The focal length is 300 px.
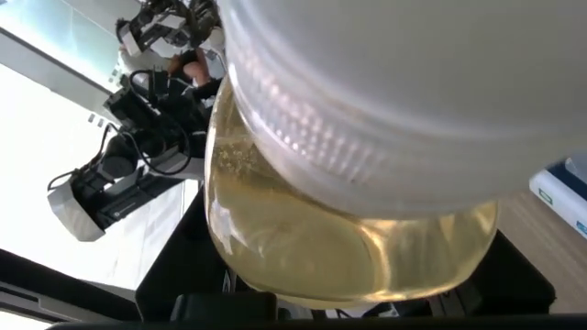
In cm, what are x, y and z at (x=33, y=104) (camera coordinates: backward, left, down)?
(-221.8, 193.6, -44.1)

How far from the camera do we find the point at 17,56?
7.444ft

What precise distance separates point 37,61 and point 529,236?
3175mm

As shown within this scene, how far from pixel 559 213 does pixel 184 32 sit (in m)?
1.775

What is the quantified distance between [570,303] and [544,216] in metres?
0.091

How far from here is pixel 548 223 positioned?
334mm

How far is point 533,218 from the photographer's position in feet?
1.132

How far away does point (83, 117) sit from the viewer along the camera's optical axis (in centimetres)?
246.0

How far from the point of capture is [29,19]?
7.936 feet

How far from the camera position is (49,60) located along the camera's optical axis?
241.8 centimetres

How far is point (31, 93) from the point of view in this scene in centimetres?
223.7

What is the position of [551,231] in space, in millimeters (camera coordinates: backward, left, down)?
(-328, -284, 75)

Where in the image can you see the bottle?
[348,247]

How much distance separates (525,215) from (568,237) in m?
0.043

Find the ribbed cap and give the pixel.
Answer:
(414,92)

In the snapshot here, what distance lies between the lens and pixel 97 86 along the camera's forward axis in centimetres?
265.0
